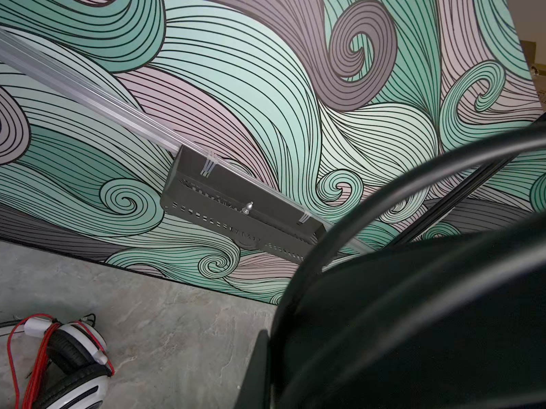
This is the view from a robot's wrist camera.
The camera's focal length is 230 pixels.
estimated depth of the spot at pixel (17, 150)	43.7 centimeters
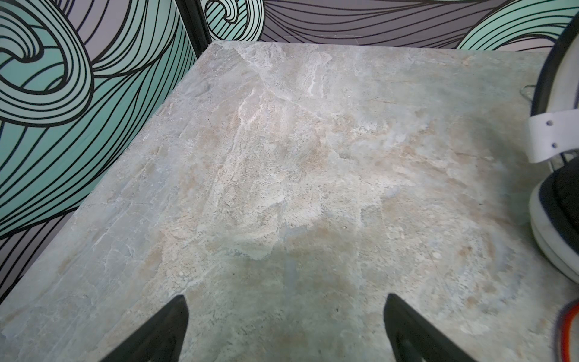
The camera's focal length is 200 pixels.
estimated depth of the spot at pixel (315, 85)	28.7 centimeters
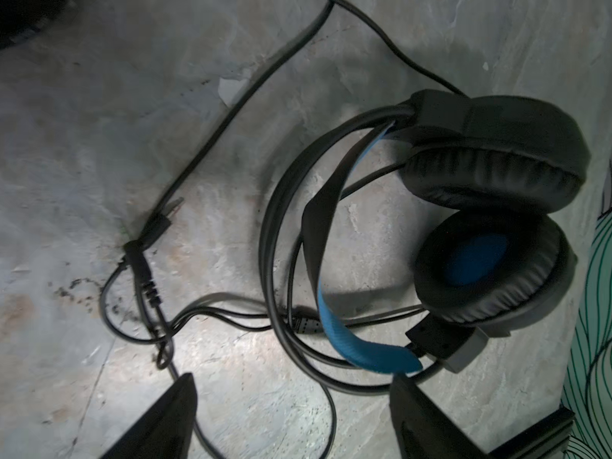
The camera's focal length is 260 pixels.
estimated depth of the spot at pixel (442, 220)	26.0 centimeters
